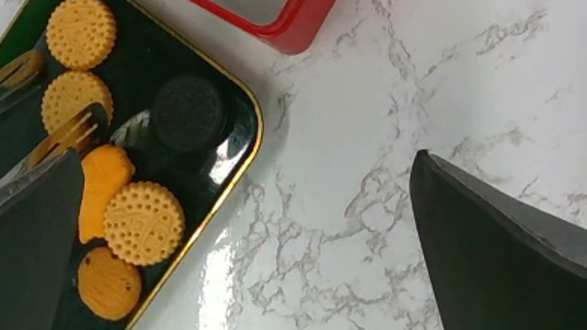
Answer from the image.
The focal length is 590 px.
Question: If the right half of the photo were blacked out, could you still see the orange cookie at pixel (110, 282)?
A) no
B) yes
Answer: B)

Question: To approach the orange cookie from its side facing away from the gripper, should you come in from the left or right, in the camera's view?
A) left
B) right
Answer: A)

